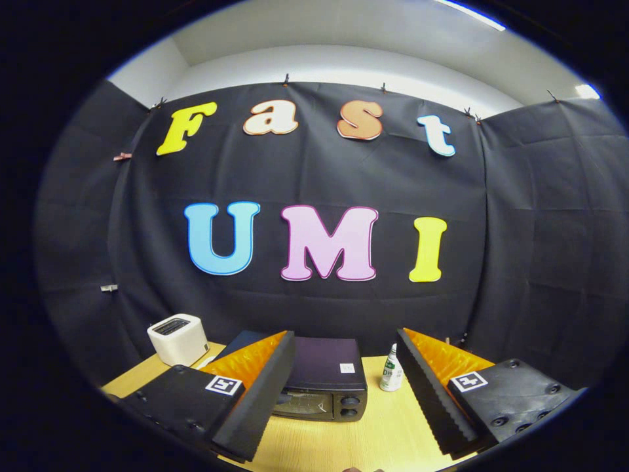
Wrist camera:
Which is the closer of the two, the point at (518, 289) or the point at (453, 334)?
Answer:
the point at (518, 289)
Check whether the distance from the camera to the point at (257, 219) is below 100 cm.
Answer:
yes
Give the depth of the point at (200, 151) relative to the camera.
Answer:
roughly 84.2 cm
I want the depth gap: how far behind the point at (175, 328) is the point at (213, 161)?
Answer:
roughly 30.4 cm
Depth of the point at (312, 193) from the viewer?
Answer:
roughly 83.7 cm
